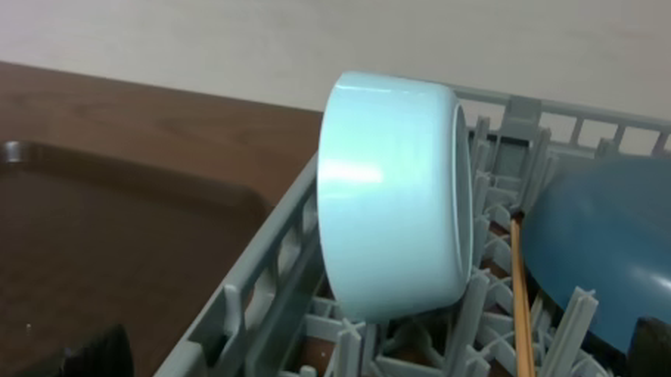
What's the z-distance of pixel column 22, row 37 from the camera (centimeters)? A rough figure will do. About 70 cm
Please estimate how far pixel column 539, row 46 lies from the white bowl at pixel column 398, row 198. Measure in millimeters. About 445 mm
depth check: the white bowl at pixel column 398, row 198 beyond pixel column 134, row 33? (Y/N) N
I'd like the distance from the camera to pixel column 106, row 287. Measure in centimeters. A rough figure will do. About 34 cm
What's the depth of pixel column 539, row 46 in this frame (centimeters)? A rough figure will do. About 53 cm
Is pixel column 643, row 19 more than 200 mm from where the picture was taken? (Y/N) Y
